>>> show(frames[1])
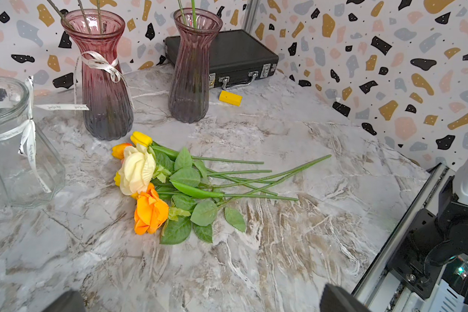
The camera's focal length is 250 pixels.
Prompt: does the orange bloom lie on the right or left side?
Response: left

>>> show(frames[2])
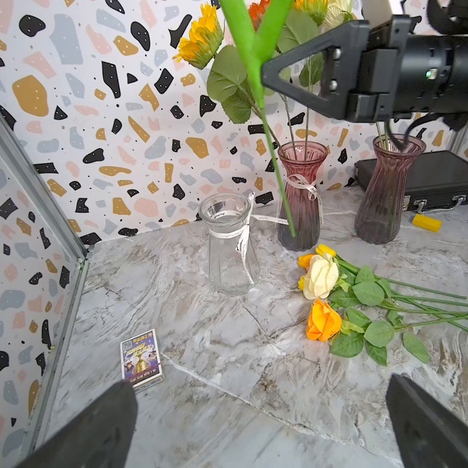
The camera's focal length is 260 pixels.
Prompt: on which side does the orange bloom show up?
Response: right

